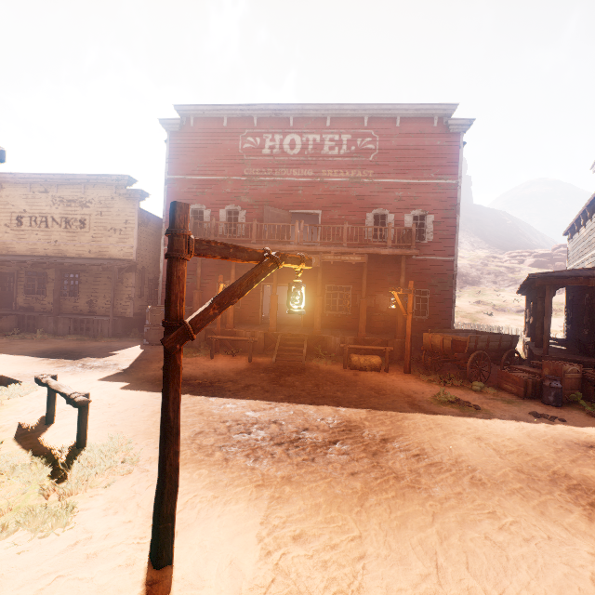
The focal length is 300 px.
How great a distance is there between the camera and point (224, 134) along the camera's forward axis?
16.6 meters

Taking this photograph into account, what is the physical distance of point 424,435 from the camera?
583cm

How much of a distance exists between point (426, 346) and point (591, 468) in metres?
5.72

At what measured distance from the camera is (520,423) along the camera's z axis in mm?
6637

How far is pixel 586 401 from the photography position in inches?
322

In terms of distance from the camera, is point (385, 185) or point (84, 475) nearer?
point (84, 475)

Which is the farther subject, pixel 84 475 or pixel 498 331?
pixel 498 331

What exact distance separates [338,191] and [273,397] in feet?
39.9

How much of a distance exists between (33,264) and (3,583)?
55.6ft

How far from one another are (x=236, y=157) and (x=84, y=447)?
51.2 feet

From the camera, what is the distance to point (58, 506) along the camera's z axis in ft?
11.2

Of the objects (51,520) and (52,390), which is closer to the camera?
(51,520)

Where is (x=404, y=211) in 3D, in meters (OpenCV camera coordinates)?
(5.67, -4.54, 15.71)

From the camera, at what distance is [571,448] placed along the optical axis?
560 cm

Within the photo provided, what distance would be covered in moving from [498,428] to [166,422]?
6.82 metres

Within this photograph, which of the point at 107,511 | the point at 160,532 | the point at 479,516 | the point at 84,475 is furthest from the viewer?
the point at 84,475

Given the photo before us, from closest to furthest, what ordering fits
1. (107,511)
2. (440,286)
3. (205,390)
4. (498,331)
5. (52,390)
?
(107,511) → (52,390) → (205,390) → (440,286) → (498,331)

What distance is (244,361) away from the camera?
11.6 meters

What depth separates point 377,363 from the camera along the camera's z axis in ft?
35.8

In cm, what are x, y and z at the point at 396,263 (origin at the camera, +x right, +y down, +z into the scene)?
(517, -177, 1553)

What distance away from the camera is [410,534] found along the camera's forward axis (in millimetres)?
3301

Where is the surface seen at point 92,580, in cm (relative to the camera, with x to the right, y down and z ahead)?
(-179, 247, 260)

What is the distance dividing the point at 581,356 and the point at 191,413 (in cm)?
1283
